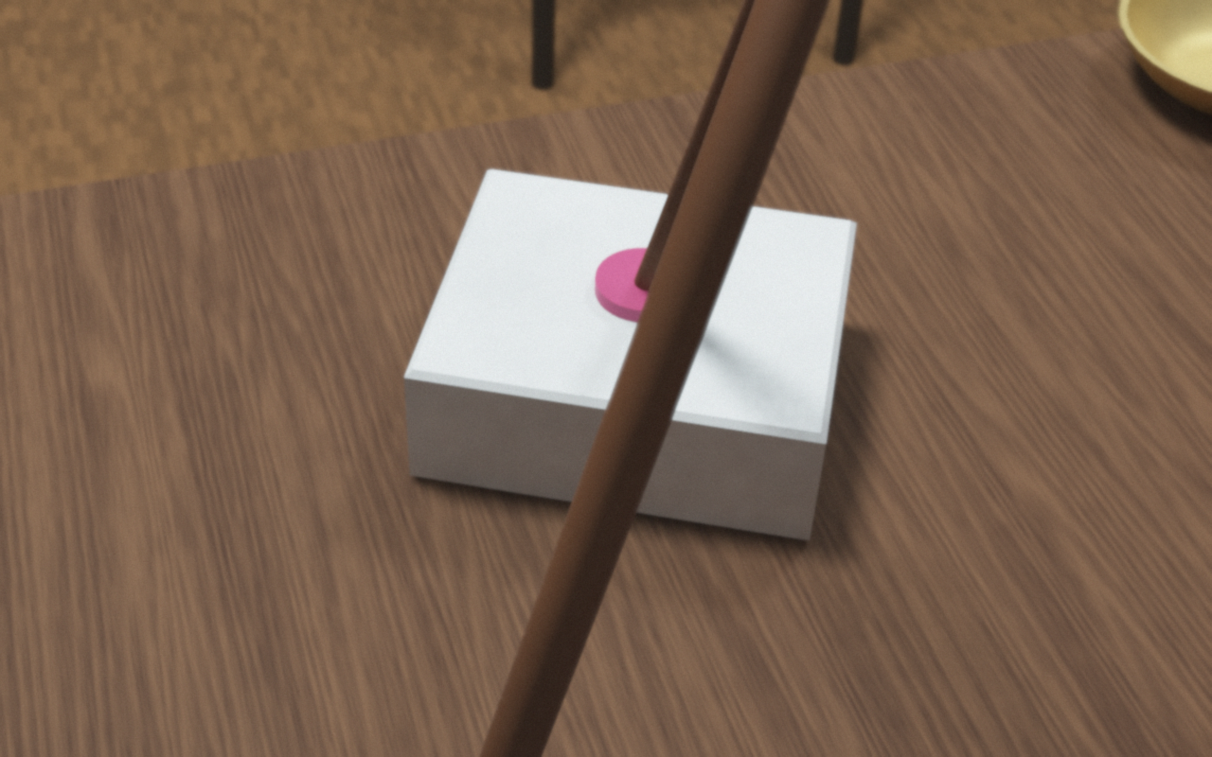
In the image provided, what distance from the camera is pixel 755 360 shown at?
1.690 ft

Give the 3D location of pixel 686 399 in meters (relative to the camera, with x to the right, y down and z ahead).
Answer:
(0.023, 0.006, 0.502)

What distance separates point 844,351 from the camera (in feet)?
1.923

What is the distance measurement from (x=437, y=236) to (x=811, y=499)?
18.6cm

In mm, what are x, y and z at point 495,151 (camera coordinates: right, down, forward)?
(-42, -85, 662)

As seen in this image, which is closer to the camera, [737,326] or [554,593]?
[554,593]

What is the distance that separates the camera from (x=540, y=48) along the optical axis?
2076 mm

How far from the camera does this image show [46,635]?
1.601 ft

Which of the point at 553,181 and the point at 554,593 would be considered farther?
the point at 553,181

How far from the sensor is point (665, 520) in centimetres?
52.8

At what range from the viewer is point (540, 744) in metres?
0.228

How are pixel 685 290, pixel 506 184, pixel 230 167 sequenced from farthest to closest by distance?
pixel 230 167 > pixel 506 184 > pixel 685 290

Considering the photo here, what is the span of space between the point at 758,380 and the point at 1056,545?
0.105m

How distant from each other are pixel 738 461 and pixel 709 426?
15mm

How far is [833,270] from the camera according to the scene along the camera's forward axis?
547mm

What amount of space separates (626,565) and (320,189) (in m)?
0.208

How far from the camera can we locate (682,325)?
0.200m

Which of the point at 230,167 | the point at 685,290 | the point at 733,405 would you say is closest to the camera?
the point at 685,290

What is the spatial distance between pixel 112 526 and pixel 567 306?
5.89 inches

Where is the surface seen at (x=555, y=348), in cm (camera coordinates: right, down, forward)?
(-1.5, -0.9, 51.6)

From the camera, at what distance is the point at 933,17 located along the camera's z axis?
227.1 centimetres

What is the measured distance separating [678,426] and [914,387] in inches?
4.34
